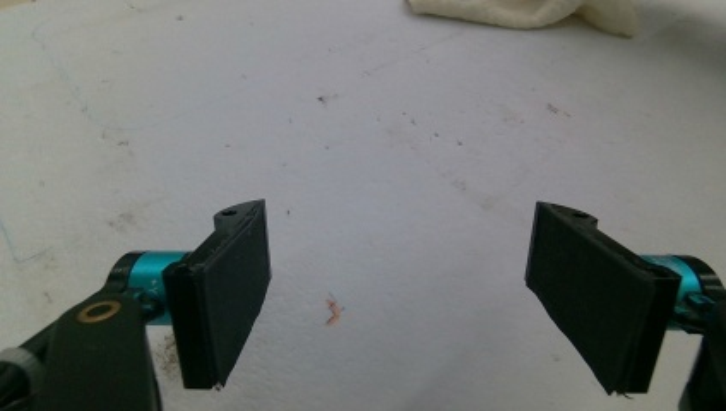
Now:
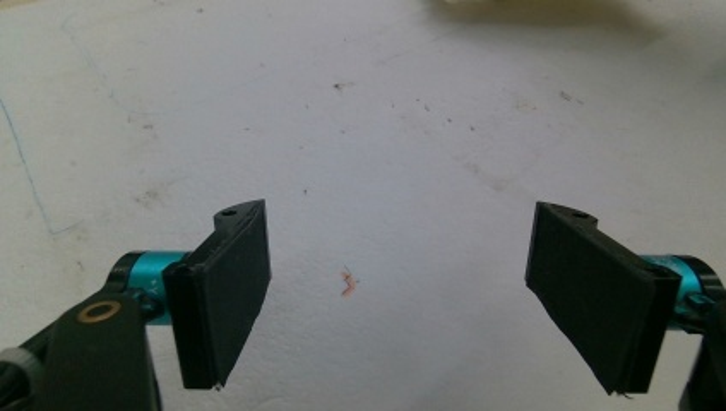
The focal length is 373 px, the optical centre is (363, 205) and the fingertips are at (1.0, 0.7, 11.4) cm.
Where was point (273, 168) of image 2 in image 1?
[254, 187]
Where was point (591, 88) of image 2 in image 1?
[579, 100]
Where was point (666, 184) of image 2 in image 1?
[656, 199]
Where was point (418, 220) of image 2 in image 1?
[405, 241]
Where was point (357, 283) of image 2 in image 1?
[342, 309]
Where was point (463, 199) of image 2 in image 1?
[450, 218]
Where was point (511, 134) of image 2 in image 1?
[499, 149]
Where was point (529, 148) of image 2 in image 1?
[517, 163]
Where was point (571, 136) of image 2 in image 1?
[559, 150]
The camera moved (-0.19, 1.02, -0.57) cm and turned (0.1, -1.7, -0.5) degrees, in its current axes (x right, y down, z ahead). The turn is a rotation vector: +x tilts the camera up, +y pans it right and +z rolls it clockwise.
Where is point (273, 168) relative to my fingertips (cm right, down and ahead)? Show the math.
Match in image 1: (254, 187)
Lens distortion: small
With the camera's turn undone = (254, 187) rotated by (-0.1, 1.7, 0.5) degrees = (266, 187)
Parallax in y = 187 - 168 = 19 px
Pixels from centre = 187 - 205 = -18 px
Depth = (focal length · move down - pixels from centre · move ahead) / parallax = (373 · 1.02 - (-18) · (-0.57)) / 19 = (380.46 - 10.26) / 19 = 370.2 / 19 = 19.5 cm
Right of the camera = (x - centre x) · depth / focal length = (273 - 363) · 19.5 / 373 = -4.7 cm
Down from the camera = (y - centre y) · depth / focal length = (168 - 205) · 19.5 / 373 = -1.9 cm
From the fingertips = (right, down, depth) - fingertips = (-4.7, -1.9, 19.5) - (1.0, 0.7, 11.4) = (-5.7, -2.6, 8.1) cm
Between the fingers? no
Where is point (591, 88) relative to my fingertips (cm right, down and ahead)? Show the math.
Match in image 1: (579, 100)
Lens distortion: small
With the camera's turn undone = (579, 100) rotated by (-0.1, 1.7, 0.5) degrees = (595, 101)
Parallax in y = 101 - 88 = 13 px
Pixels from centre = 101 - 205 = -104 px
Depth = (focal length · move down - pixels from centre · move ahead) / parallax = (373 · 1.02 - (-104) · (-0.57)) / 13 = (380.46 - 59.28) / 13 = 321.18 / 13 = 24.7 cm
Right of the camera ≈ 15.3 cm
Down from the camera ≈ -7.9 cm
From the fingertips = (right, down, depth) - fingertips = (15.3, -7.9, 24.7) - (1.0, 0.7, 11.4) = (14.3, -8.6, 13.3) cm
Between the fingers? no
